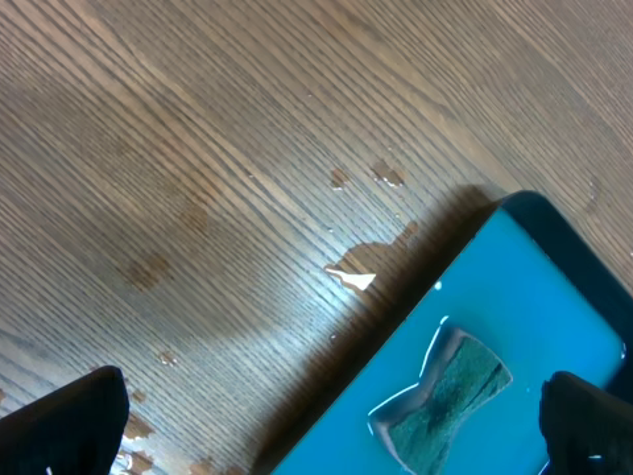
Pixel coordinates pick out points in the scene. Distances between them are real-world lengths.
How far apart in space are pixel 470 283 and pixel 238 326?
0.518 feet

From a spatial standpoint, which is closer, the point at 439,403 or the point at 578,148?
the point at 439,403

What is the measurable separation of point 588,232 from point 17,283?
0.382 meters

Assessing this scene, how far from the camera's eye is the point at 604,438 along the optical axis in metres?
0.072

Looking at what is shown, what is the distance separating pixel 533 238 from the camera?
298 millimetres

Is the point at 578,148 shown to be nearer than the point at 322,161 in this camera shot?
No

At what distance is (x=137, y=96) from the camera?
0.256 m

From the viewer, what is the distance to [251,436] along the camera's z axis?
26.9cm

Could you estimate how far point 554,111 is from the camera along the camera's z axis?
31.0 cm

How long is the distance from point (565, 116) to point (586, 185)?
0.054 metres

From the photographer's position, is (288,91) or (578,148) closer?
(288,91)

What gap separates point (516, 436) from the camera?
0.300 meters

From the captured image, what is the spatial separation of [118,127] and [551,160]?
0.296 meters

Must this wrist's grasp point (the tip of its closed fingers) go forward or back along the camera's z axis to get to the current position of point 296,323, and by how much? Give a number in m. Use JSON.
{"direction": "forward", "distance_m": 0.180}

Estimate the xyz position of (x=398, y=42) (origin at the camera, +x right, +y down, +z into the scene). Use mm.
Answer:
(56, -132, 287)

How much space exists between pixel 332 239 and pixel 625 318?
222 millimetres

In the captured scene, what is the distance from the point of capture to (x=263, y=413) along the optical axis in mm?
271

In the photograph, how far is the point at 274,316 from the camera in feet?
0.892

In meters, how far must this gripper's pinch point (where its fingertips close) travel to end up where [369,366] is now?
0.192

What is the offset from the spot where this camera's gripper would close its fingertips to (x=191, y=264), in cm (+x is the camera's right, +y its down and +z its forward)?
(-7.8, -1.8, 16.7)

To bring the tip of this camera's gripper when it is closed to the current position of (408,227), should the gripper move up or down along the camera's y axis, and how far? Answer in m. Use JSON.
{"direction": "up", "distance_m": 0.041}

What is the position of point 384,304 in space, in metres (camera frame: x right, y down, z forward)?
(0.046, 0.045, 0.285)

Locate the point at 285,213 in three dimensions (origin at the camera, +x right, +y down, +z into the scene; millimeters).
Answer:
(-19, -15, 273)

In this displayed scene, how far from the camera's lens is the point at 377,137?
0.933 ft

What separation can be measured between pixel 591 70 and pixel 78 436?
0.384 meters
